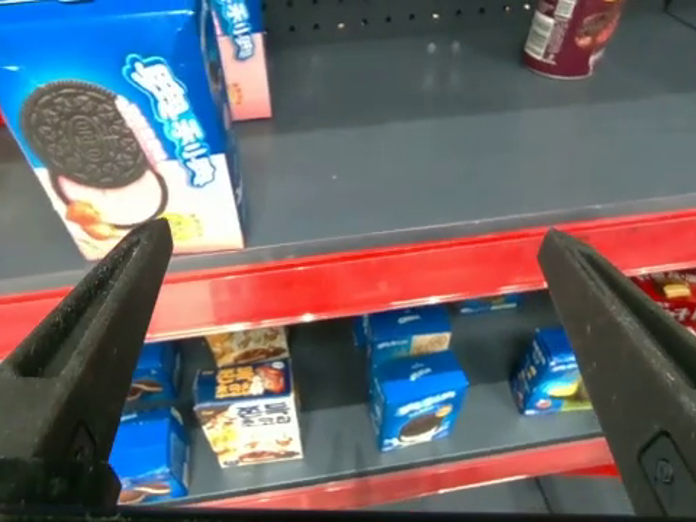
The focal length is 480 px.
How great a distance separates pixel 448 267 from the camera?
30.6 centimetres

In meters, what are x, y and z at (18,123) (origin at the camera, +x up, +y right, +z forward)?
(0.064, -0.153, 0.209)

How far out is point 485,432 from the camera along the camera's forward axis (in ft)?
2.06

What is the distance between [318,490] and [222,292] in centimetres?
39.7

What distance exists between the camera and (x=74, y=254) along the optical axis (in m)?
0.28

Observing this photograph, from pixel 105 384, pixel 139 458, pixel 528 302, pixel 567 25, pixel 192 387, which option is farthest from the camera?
pixel 528 302

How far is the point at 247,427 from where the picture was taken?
20.05 inches

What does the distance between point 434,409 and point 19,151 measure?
47.9 cm

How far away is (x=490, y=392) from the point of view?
665 mm

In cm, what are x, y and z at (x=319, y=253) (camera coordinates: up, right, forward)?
(0.5, -1.8, 29.3)

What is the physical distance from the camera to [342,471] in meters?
0.58

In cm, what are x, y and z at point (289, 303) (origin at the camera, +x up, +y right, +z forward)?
(-2.7, -3.7, 29.3)

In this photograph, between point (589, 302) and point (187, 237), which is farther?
point (187, 237)

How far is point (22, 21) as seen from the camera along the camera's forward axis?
0.18 meters

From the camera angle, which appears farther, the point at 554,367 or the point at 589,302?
the point at 554,367

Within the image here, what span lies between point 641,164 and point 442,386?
0.29 meters

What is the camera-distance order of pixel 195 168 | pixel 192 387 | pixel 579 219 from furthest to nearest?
1. pixel 192 387
2. pixel 579 219
3. pixel 195 168

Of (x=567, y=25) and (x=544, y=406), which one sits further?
(x=544, y=406)

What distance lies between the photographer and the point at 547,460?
63.9 centimetres

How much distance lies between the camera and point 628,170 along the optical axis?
0.34 metres

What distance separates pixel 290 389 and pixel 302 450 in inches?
5.47

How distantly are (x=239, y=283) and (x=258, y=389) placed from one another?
0.23 m

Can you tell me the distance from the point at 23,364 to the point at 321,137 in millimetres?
313
